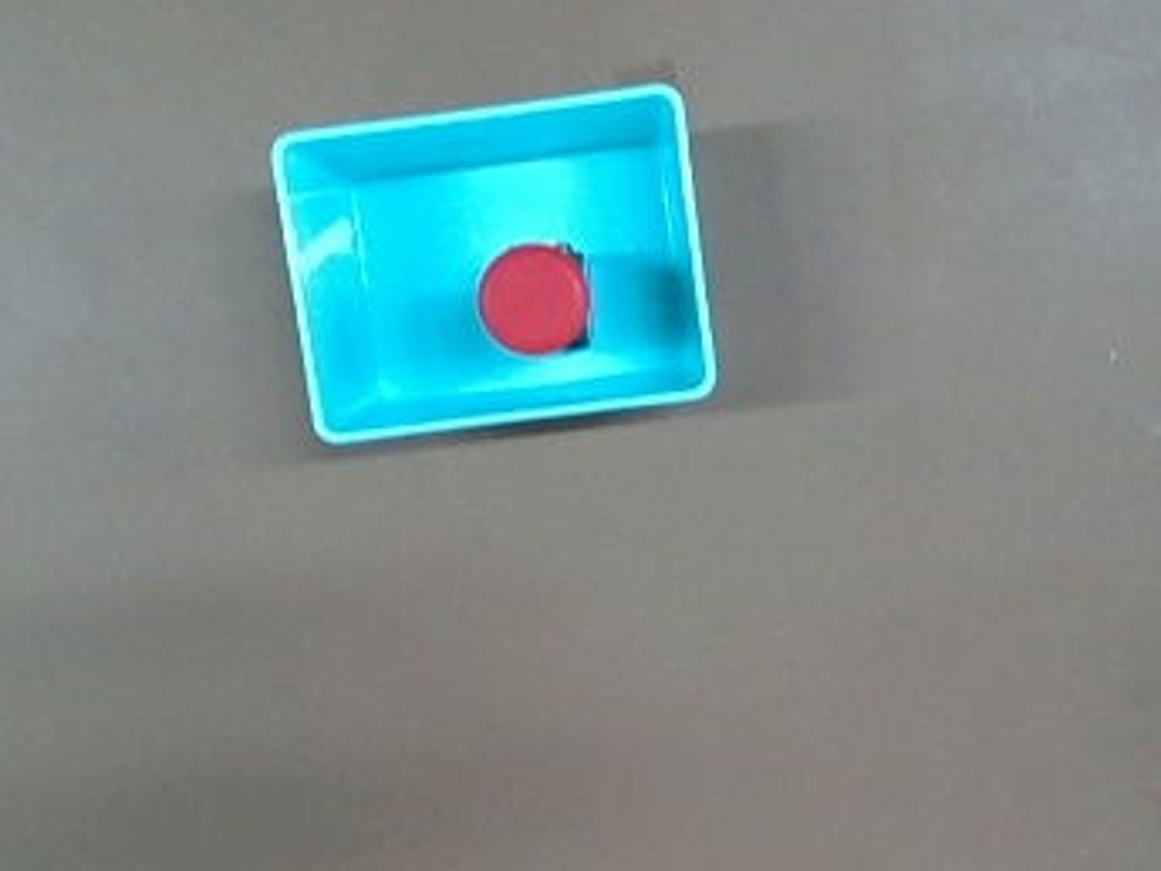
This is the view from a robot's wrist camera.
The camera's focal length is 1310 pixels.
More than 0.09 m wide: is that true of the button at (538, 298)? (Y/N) N
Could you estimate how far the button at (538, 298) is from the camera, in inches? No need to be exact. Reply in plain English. From the viewpoint of this photo, the button at (538, 298) is 18 in away.
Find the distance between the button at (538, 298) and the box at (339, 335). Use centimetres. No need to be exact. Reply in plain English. The estimated distance from the box at (339, 335) to the button at (538, 298) is 9 cm.
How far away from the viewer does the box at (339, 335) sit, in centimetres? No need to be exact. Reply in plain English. The distance between the lens and the box at (339, 335) is 49 cm.
